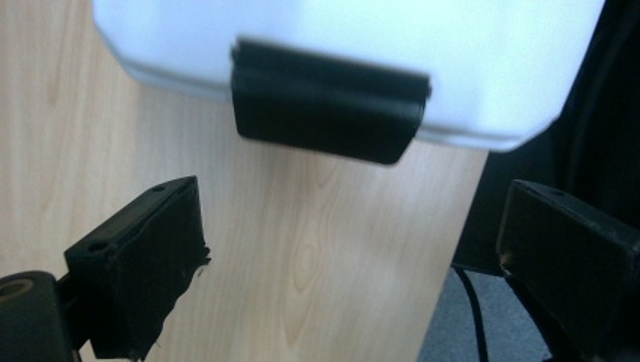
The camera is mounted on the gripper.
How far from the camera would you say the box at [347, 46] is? 11.5 cm
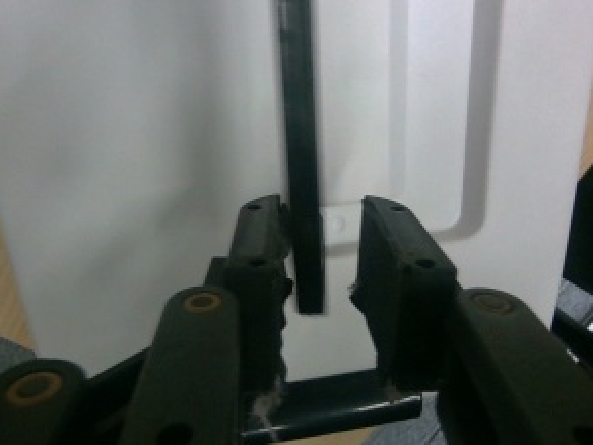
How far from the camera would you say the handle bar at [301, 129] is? 12.5 cm
